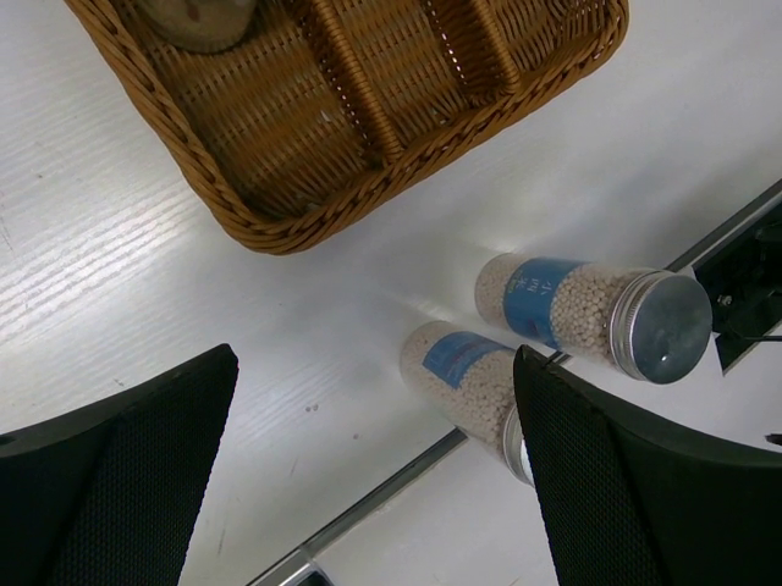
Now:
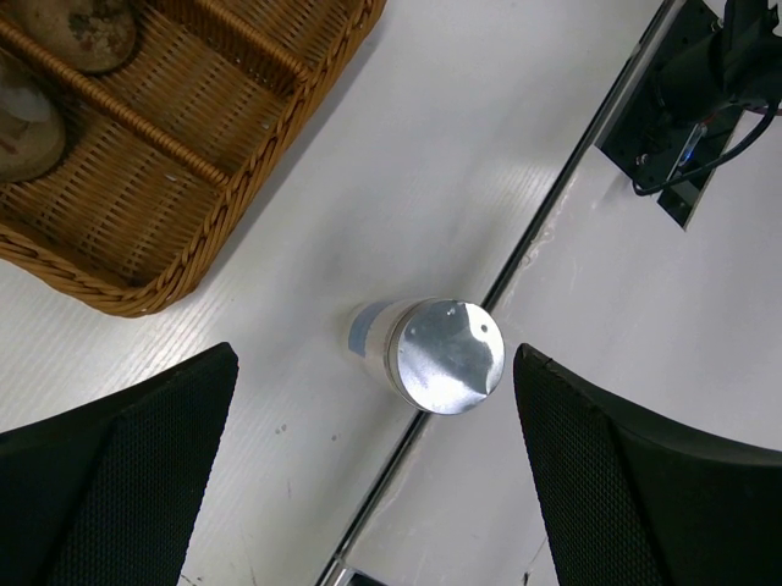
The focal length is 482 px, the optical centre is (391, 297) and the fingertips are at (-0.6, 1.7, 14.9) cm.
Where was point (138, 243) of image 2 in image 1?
[267, 166]
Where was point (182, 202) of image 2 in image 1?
[326, 145]
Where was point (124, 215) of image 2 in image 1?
[264, 130]
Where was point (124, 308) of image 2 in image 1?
[249, 237]
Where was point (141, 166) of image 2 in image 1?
[303, 89]
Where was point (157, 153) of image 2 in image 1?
[324, 84]
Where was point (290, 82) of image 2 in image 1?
[481, 83]
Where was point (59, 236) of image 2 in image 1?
[194, 122]
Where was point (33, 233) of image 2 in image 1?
[179, 111]
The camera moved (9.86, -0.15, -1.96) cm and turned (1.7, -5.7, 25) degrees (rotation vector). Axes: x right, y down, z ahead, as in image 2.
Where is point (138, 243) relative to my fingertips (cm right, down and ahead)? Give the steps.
Same point in image 1: (267, 166)
Lens distortion: small
Corrected for the turn = (267, 166) rotated by (-1.7, 5.7, -25) degrees = (277, 236)
Parallax in x = 277 - 138 = 139 px
Pixels from centre = 277 - 391 = -114 px
Depth = (focal length * move right - pixels from centre * move ahead) / parallax = (482 * 9.86 - (-114) * (-1.96)) / 139 = (4752.52 - 223.44) / 139 = 4529.08 / 139 = 32.6 cm
Right of the camera: about -17.3 cm
Down from the camera: about -3.7 cm
From the fingertips = (right, down, depth) - fingertips = (-17.3, -3.7, 32.6) - (-0.6, 1.7, 14.9) = (-16.7, -5.4, 17.7) cm
Is that point where the fingertips would close? no
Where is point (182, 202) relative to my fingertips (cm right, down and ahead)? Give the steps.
Same point in image 1: (326, 145)
Lens distortion: small
Corrected for the turn = (326, 145) rotated by (-1.7, 5.7, -25) degrees = (320, 193)
Parallax in x = 320 - 182 = 138 px
Pixels from centre = 320 - 391 = -71 px
Depth = (focal length * move right - pixels from centre * move ahead) / parallax = (482 * 9.86 - (-71) * (-1.96)) / 138 = (4752.52 - 139.16) / 138 = 4613.36 / 138 = 33.4 cm
Right of the camera: about -14.6 cm
Down from the camera: about -6.7 cm
From the fingertips = (right, down, depth) - fingertips = (-14.6, -6.7, 33.4) - (-0.6, 1.7, 14.9) = (-14.0, -8.4, 18.5) cm
Is that point where the fingertips would close? no
